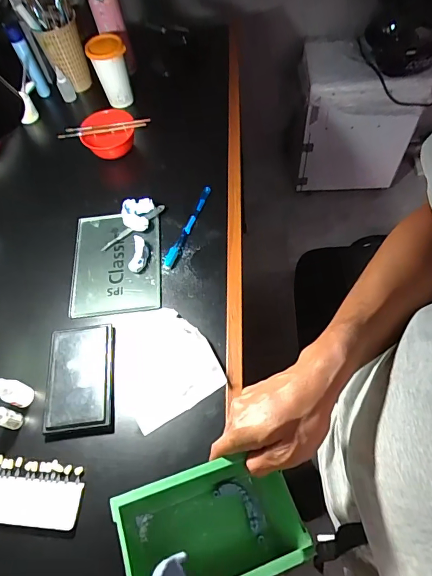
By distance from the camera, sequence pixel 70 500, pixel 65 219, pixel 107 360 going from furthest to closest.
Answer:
pixel 65 219
pixel 107 360
pixel 70 500

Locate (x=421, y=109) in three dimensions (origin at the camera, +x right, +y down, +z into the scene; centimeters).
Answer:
(67.8, -58.9, 130.1)

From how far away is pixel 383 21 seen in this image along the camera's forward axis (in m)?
1.094

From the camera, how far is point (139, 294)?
2.135ft

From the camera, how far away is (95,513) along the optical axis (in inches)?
20.08

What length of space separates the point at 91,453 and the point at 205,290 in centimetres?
29.0

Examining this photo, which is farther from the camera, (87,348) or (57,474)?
(87,348)

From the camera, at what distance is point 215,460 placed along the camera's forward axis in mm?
375

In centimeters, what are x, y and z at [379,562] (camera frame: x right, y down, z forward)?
(14.6, 24.6, 35.3)

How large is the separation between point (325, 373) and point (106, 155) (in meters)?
0.646

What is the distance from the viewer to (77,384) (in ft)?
1.864

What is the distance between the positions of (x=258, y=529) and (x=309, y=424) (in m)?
0.146

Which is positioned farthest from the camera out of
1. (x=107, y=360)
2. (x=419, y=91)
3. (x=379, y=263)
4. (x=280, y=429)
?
(x=419, y=91)

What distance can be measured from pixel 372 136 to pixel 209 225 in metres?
0.977

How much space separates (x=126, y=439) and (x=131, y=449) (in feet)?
0.049

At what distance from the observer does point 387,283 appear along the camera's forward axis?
388mm

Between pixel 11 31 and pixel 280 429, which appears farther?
pixel 11 31

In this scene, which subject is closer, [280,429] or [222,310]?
[280,429]

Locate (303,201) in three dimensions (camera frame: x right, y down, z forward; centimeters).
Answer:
(37.2, -37.0, 168.7)

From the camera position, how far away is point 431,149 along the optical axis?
37.7 centimetres

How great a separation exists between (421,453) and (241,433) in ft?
0.477

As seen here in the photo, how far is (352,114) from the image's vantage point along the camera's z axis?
1.305 meters

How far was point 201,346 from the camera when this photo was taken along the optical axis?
58.4 centimetres
